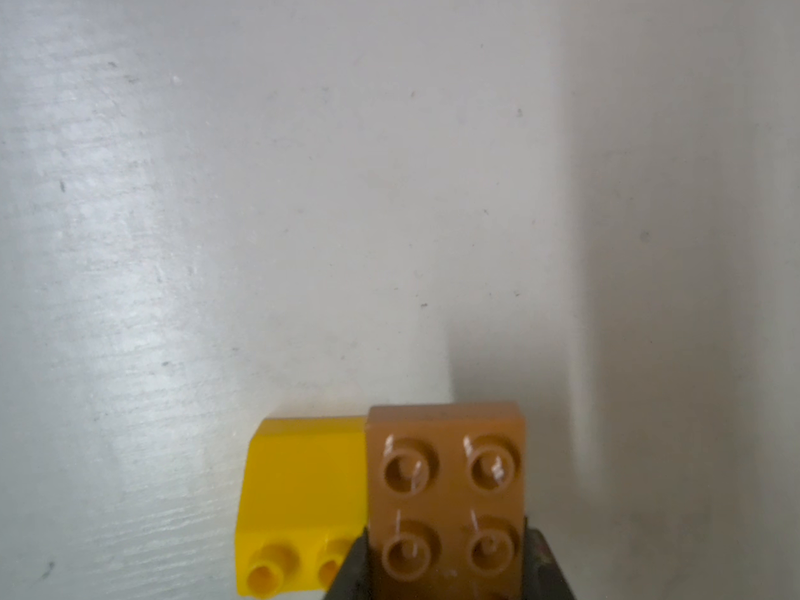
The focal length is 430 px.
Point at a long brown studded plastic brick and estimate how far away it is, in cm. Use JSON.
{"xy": [443, 454], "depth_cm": 8.6}
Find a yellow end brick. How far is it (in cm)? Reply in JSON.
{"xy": [303, 512], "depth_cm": 10.7}
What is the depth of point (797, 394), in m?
0.17
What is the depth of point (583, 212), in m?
0.14
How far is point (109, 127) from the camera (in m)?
0.11
